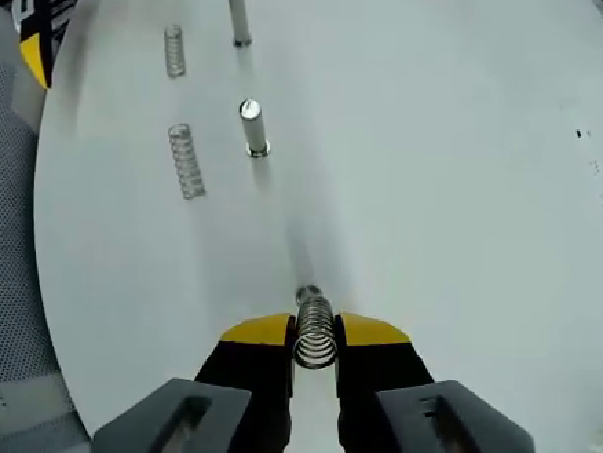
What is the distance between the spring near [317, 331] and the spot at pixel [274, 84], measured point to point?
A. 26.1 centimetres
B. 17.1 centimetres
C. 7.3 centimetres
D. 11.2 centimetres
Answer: B. 17.1 centimetres
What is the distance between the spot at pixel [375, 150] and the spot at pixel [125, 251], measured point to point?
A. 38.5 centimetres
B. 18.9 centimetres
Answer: B. 18.9 centimetres
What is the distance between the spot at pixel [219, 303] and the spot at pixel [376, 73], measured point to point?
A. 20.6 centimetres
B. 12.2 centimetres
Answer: A. 20.6 centimetres
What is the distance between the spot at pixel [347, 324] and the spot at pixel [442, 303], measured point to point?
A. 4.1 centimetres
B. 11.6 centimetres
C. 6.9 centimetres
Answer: B. 11.6 centimetres
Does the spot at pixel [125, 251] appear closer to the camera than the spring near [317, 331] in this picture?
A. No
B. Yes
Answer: A. No
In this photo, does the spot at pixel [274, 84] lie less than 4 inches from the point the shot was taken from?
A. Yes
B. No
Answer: B. No
